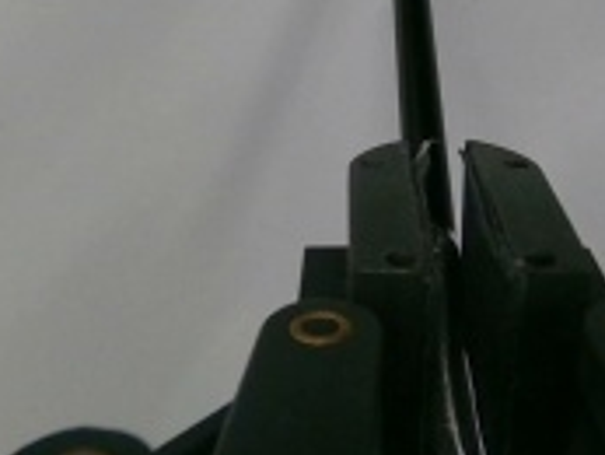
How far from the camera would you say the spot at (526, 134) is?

18.2 cm

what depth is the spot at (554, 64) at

18.4 cm

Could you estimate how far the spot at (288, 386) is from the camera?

6.6 cm

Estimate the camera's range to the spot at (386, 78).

19.0 cm

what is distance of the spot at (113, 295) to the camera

18.9 cm

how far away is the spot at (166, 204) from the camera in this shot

19.2 cm

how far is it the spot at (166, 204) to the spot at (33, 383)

5.2 cm

